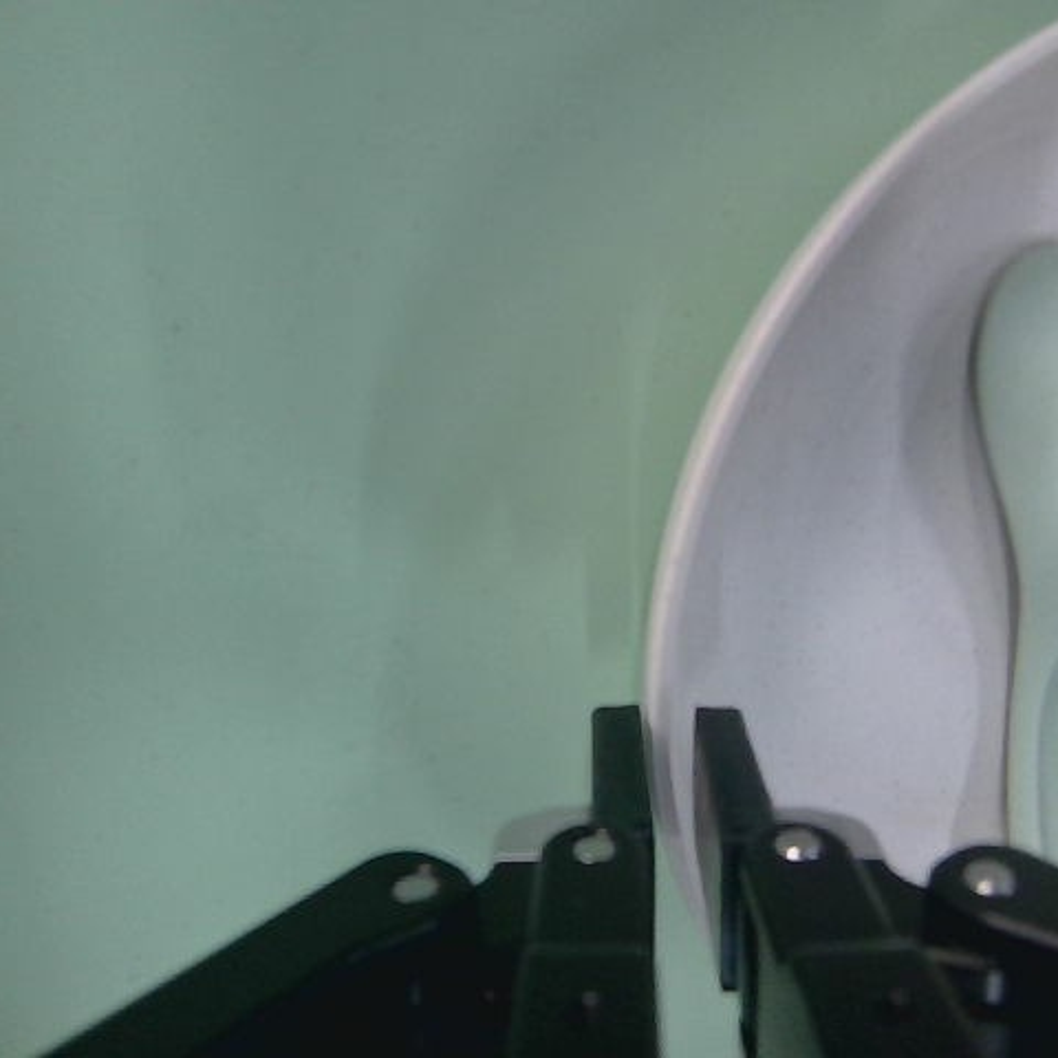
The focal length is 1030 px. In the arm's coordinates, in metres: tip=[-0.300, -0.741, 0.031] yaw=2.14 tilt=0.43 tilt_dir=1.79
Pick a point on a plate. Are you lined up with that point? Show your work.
Plate: pixel (834, 594)
Where the gripper would land: (674, 775)
Error right in the picture ≈ 0.044 m
Error up in the picture ≈ 0.013 m
Picture right, in the arm's axes = (cos(yaw), sin(yaw)) = (cos(2.14), sin(2.14)) = (-0.539, 0.842)
Picture up, in the arm's axes = (-sin(yaw), cos(yaw)) = (-0.842, -0.539)
Move = error right × picture right + error up × picture up = 0.044 × (-0.539, 0.842) + 0.013 × (-0.842, -0.539) = (-0.035, 0.030) m
Target = tip + move = (-0.300, -0.741) + (-0.035, 0.030) = (-0.335, -0.711) m
Length of the move = √((-0.035)² + 0.030²) = 0.046 m
Lined up (within 0.02 m)? 0.046 ≥ 0.02, so no
